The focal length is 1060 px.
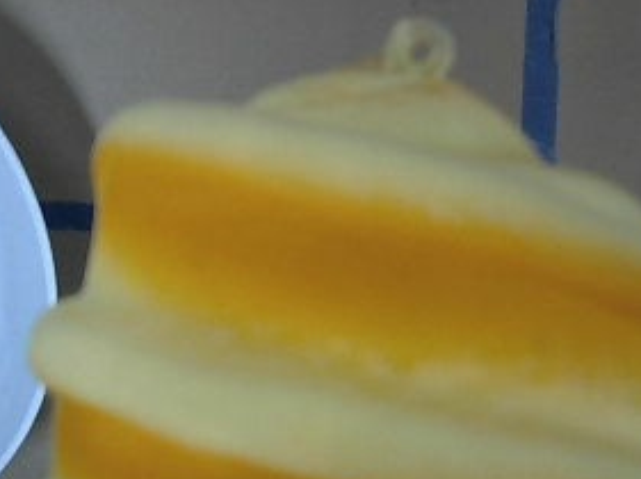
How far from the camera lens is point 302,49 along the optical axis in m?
0.318

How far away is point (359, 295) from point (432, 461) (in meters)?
0.017

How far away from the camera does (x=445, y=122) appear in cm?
13.4

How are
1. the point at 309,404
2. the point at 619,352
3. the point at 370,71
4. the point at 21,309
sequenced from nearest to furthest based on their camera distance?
the point at 309,404 < the point at 619,352 < the point at 370,71 < the point at 21,309

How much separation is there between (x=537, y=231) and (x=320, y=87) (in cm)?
4.5

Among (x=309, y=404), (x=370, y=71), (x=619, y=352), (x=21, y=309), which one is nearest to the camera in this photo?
(x=309, y=404)

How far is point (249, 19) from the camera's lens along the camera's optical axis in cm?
31.6

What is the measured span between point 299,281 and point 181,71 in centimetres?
22.8

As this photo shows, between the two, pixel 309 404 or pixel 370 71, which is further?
pixel 370 71

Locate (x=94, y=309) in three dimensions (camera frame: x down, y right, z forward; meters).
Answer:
(0.007, -0.024, 0.112)

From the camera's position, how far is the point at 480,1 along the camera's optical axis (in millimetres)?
311

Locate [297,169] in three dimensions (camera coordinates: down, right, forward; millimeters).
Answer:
(-7, -2, 111)

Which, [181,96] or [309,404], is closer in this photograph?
[309,404]

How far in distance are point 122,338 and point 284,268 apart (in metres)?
0.018

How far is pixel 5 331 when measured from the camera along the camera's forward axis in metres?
0.345

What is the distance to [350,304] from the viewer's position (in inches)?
4.12

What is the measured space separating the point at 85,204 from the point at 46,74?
4.4 centimetres

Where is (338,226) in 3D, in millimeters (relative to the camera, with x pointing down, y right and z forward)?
(-1, 2, 108)

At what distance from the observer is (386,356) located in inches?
4.09

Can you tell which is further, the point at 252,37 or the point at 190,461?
the point at 252,37

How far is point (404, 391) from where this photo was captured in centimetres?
10.4

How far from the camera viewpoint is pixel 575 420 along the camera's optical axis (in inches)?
4.44
